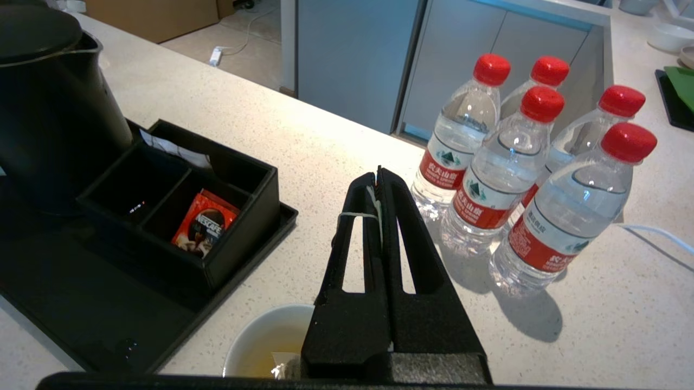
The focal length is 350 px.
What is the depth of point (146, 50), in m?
0.70
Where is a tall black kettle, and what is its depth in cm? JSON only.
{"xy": [66, 136], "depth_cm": 35.6}
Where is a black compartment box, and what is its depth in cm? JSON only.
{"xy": [136, 201], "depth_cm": 41.1}
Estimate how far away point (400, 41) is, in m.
1.44
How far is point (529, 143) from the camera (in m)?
0.31
